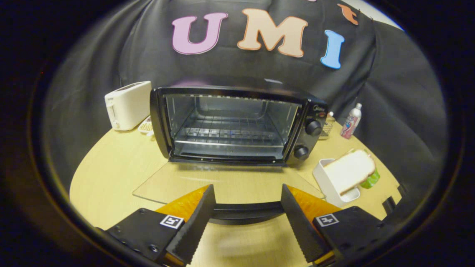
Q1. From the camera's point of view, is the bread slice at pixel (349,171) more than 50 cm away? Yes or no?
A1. no

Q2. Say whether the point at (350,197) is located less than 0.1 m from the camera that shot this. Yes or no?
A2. no

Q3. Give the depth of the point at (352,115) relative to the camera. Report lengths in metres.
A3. ~0.474 m

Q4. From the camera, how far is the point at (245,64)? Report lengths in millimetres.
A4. ~629 mm

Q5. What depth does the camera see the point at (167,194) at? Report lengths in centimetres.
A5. ~22.2 cm

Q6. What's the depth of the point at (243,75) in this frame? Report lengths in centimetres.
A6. ~66.9 cm

